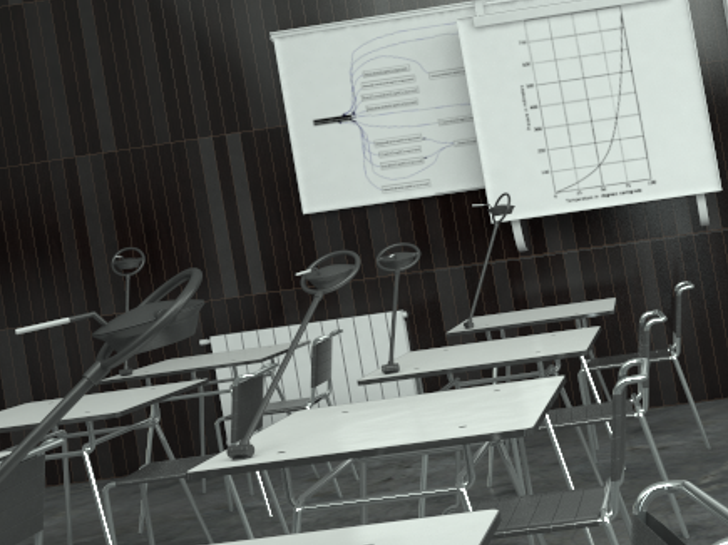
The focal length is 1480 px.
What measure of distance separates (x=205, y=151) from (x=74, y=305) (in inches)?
43.5

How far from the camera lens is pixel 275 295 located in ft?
26.6

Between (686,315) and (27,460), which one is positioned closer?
(27,460)

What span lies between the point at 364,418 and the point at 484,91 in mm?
4355

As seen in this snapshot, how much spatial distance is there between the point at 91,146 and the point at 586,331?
158 inches

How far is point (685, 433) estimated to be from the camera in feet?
22.0

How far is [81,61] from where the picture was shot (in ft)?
27.1

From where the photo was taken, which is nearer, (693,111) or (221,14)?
(693,111)

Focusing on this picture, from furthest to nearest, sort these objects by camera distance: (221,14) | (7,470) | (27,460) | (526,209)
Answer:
(221,14) → (526,209) → (27,460) → (7,470)

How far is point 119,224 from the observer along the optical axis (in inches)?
325

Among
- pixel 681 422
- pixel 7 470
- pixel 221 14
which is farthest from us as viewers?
pixel 221 14

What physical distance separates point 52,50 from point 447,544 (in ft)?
22.3

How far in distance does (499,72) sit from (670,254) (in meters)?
1.31

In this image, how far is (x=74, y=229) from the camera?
8305 mm

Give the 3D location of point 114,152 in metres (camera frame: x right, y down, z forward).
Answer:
(-1.34, -0.65, 8.24)

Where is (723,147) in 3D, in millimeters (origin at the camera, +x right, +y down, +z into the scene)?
(1871, -647, 7569)

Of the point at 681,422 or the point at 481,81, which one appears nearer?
the point at 681,422

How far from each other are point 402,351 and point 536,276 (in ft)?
2.65

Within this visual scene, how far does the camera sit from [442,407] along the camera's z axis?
346 centimetres

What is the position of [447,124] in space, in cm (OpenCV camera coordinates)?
(44, -78, 783)

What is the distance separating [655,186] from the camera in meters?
7.43

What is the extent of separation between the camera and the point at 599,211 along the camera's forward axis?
771 cm

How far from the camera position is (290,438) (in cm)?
331
